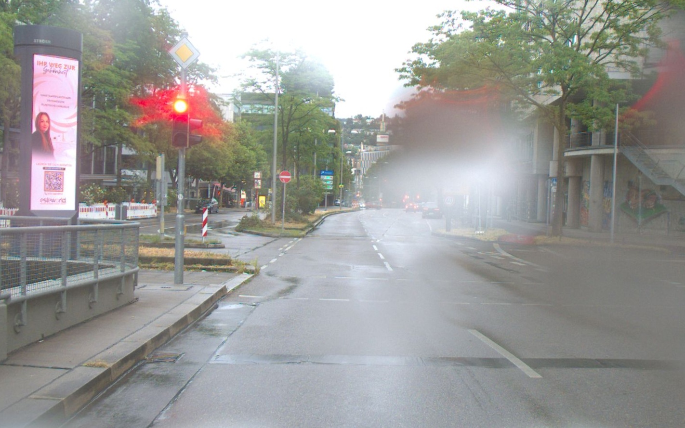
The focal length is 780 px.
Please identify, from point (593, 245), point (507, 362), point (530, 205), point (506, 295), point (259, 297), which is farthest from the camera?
point (530, 205)

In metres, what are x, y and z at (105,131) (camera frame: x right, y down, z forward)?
(-15.81, -5.27, 52.36)

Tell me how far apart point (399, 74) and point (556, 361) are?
40590 millimetres

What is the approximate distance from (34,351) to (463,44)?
26.9 metres

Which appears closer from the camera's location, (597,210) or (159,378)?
(159,378)

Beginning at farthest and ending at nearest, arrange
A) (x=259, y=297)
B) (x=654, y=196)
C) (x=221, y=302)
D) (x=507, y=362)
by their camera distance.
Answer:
(x=654, y=196) > (x=259, y=297) > (x=221, y=302) > (x=507, y=362)

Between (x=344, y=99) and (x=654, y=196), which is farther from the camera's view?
(x=344, y=99)

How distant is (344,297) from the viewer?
14.0m

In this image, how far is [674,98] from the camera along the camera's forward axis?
5184cm

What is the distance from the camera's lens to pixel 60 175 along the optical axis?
1775 cm

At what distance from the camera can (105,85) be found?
170 ft

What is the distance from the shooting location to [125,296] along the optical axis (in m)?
10.6

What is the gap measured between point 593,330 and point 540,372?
309 centimetres

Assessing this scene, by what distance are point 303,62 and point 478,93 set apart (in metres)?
11.6

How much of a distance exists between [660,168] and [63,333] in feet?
133

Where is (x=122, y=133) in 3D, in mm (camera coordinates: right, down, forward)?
(-14860, -5187, 52904)

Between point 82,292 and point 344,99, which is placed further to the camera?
point 344,99

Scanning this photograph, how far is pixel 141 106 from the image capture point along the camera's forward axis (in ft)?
208

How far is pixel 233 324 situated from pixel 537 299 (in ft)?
20.2

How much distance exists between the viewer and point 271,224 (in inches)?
1708

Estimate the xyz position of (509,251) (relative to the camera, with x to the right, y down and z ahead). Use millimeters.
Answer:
(6480, 1383, 29961)

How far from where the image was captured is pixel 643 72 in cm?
4283

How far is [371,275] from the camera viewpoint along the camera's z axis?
17950 mm
